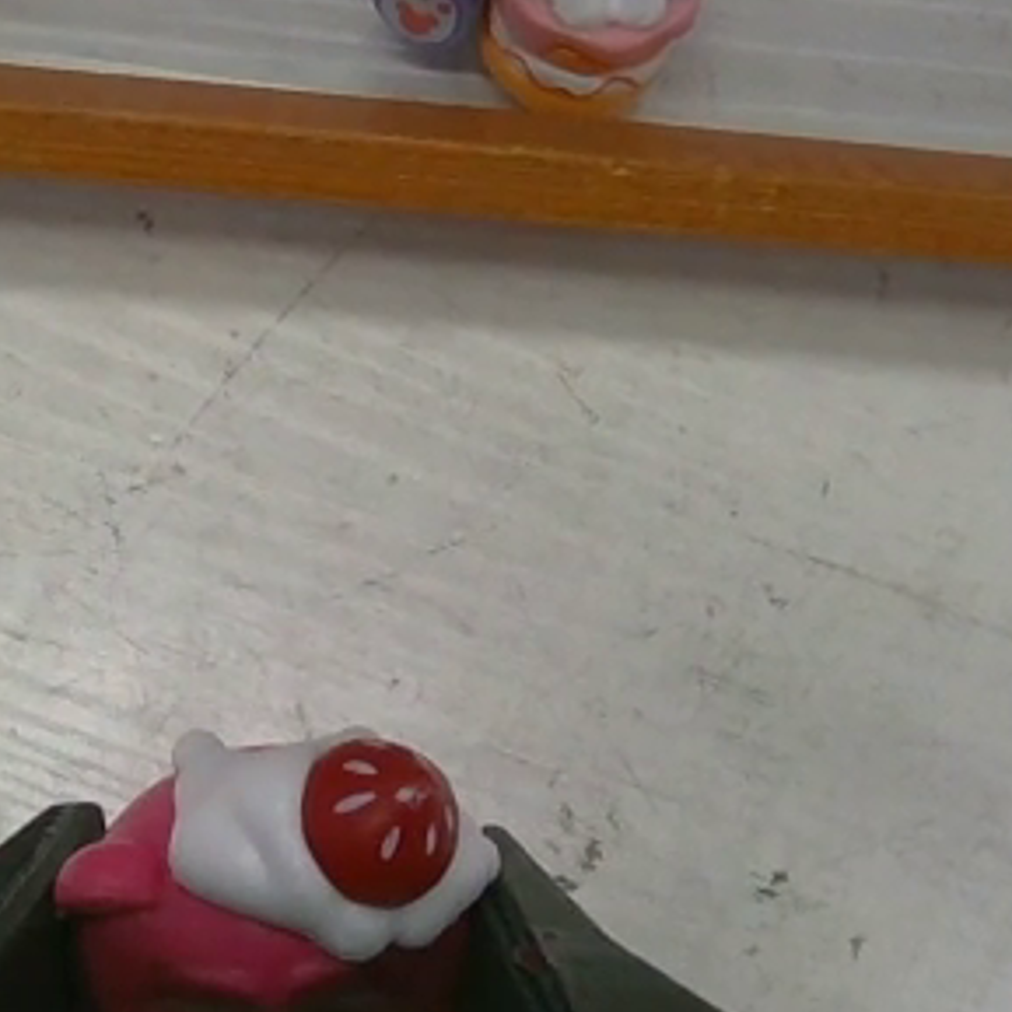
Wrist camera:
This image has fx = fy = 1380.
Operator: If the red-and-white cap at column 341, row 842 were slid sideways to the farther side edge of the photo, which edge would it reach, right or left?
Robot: right
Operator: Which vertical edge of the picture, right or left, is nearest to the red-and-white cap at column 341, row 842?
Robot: left
